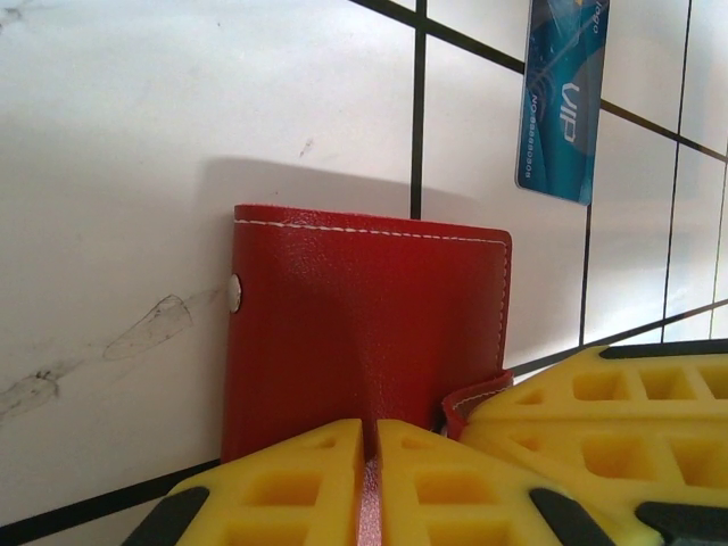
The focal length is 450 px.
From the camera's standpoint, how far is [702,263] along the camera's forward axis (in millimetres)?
286

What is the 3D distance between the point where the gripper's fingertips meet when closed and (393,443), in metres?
0.017

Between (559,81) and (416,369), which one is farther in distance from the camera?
(559,81)

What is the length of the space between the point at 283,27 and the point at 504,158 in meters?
0.080

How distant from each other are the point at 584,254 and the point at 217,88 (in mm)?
155

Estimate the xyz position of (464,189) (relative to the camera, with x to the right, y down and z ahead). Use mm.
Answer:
(30, -25, 130)

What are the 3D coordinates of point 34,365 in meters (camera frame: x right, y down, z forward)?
(-0.050, 0.014, 0.069)

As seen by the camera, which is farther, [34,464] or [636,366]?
[636,366]

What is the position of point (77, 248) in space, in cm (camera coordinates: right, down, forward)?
(-4.5, -0.4, 7.1)

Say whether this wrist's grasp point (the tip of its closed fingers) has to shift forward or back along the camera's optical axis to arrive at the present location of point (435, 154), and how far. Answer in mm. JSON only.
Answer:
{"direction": "forward", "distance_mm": 27}

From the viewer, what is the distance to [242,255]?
7.7 cm

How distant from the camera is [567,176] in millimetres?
165

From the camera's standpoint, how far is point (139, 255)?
7.7 centimetres

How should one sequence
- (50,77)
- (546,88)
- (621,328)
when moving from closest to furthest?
(50,77)
(546,88)
(621,328)

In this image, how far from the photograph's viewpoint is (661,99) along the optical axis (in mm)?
218

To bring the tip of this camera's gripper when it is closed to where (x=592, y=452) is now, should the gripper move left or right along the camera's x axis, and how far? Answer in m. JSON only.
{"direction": "right", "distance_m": 0.042}

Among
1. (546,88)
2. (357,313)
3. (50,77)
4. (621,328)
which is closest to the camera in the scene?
(50,77)

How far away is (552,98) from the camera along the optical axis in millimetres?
154

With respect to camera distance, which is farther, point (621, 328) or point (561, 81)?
point (621, 328)

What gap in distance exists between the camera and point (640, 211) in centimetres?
21.6

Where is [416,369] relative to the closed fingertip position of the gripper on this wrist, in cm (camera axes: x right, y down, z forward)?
(1.1, -1.3, 0.7)

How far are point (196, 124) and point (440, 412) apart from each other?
0.082m

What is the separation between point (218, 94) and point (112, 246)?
3.3 cm

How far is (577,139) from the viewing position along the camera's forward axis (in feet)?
0.550

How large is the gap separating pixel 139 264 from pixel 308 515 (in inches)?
1.94

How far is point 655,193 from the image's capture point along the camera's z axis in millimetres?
227

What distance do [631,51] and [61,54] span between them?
0.700 feet
